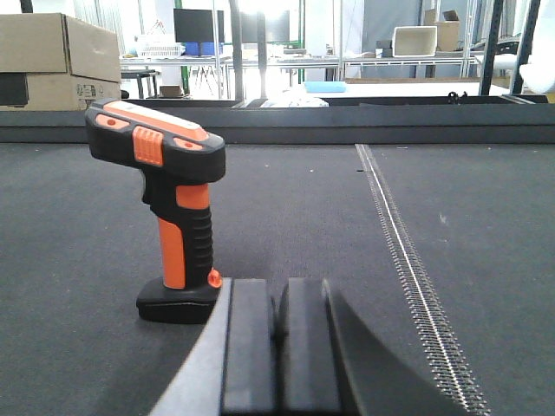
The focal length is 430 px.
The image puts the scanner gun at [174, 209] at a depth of 13.9 in.
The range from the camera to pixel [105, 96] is 46.5 in.
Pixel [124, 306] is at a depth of 15.9 in.
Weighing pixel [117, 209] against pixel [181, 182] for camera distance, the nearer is pixel [181, 182].
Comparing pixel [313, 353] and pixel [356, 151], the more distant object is pixel [356, 151].
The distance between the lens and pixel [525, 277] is 17.3 in.
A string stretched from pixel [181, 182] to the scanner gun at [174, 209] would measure 1.0 in.
